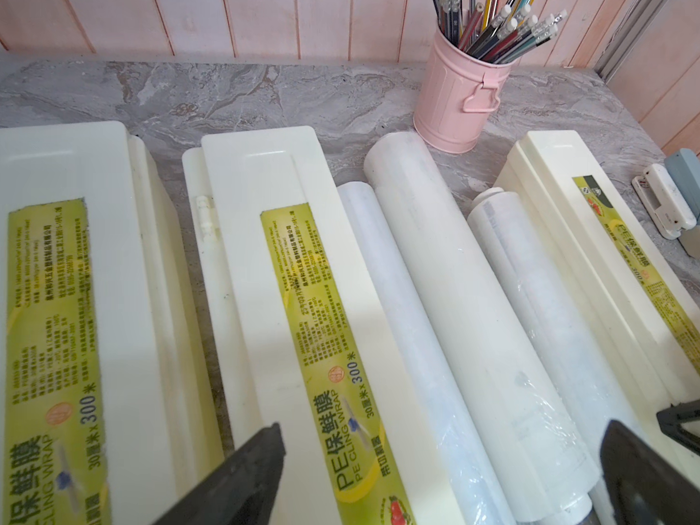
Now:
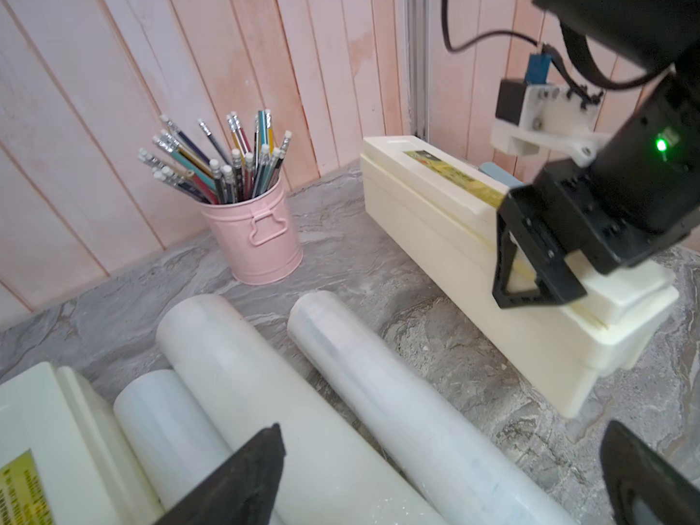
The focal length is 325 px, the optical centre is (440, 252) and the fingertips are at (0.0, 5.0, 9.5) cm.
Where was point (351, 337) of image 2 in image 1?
[532, 255]
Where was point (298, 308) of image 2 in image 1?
[487, 200]
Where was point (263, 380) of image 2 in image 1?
[463, 251]
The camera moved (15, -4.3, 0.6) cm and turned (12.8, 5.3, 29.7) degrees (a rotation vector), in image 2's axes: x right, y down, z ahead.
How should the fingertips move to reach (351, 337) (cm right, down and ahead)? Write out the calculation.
Match in image 1: (532, 255)
Lens distortion: small
Without the rotation = (532, 255) rotated by (-12.8, -5.3, -29.7) degrees = (510, 286)
Disparity in x = 510 − 351 = 159 px
Pixels from centre = 510 − 440 = 70 px
Depth = (focal length × move right − pixels from centre × move ahead) / disparity = (325 × 15 − 70 × 0.6) / 159 = (4875 − 42) / 159 = 4833 / 159 = 30.4 cm
Right of the camera ≈ -8.3 cm
Down from the camera ≈ 7.4 cm
Offset = (right, down, depth) − fingertips = (-8.3, 7.4, 30.4) − (0.0, 5.0, 9.5) = (-8.3, 2.4, 20.9) cm
Between the fingers? no
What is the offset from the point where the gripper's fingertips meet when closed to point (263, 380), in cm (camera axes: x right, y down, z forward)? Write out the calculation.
Match in image 1: (463, 251)
Lens distortion: small
Without the rotation = (463, 251) rotated by (-12.8, -5.3, -29.7) degrees = (449, 318)
Disparity in x = 449 − 263 = 186 px
Pixels from centre = 449 − 440 = 9 px
Depth = (focal length × move right − pixels from centre × move ahead) / disparity = (325 × 15 − 9 × 0.6) / 186 = (4875 − 5.4) / 186 = 4869.6 / 186 = 26.2 cm
Right of the camera ≈ -14.2 cm
Down from the camera ≈ 9.6 cm
Offset = (right, down, depth) − fingertips = (-14.2, 9.6, 26.2) − (0.0, 5.0, 9.5) = (-14.2, 4.6, 16.7) cm
Between the fingers? no
